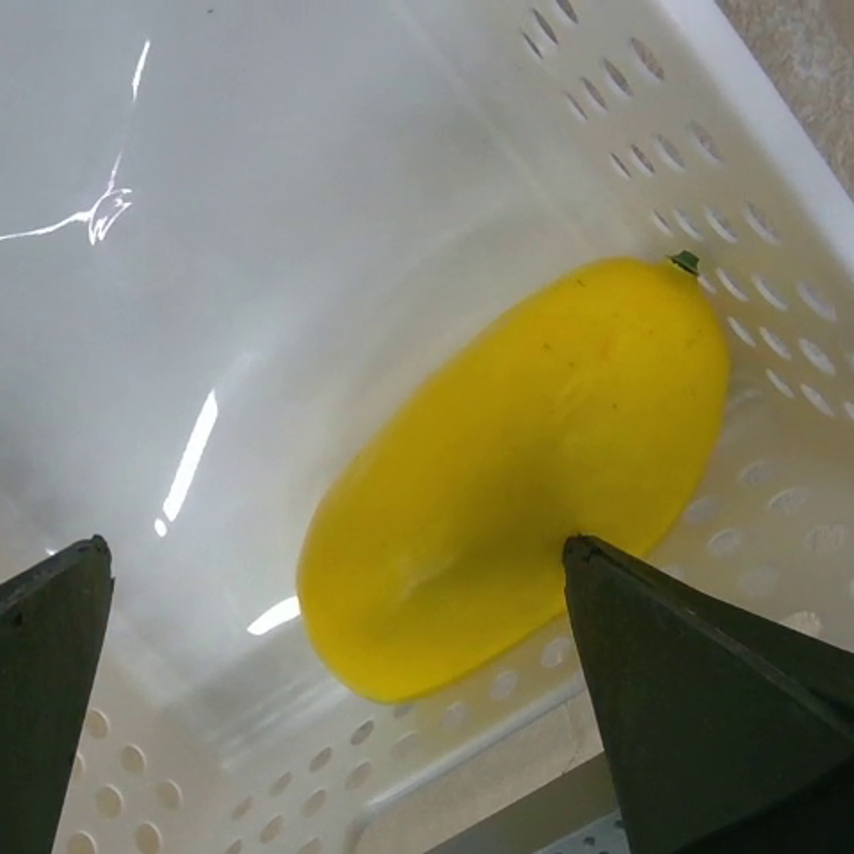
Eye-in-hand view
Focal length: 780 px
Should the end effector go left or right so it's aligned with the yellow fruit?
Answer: right
